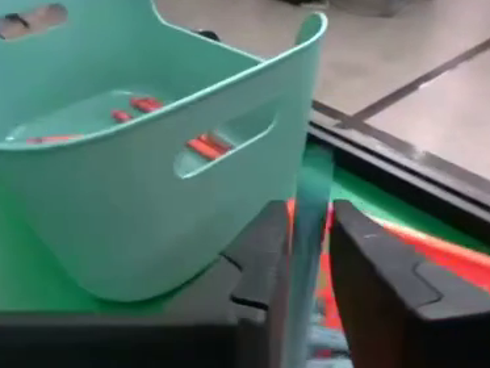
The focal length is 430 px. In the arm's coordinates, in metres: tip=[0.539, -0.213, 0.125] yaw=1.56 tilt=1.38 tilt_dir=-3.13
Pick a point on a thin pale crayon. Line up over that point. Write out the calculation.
Thin pale crayon: at (309, 234)
Spot straight below the gripper: (318, 224)
Gap right in the picture ≈ -0.003 m
Gap up in the picture ≈ -0.006 m
Picture right, in the arm's axes = (cos(yaw), sin(yaw)) = (cos(1.56), sin(1.56)) = (0.011, 1.000)
Picture up, in the arm's axes = (-sin(yaw), cos(yaw)) = (-1.000, 0.011)
Move = gap right × picture right + gap up × picture up = -0.003 × (0.011, 1.000) + (-0.006) × (-1.000, 0.011) = (0.006, -0.003) m
Target = tip + move = (0.539, -0.213) + (0.006, -0.003) = (0.545, -0.216) m
Length of the move = √(0.006² + (-0.003)²) = 0.007 m
Lined up before the move (within 0.02 m)? 0.007 < 0.02, so yes
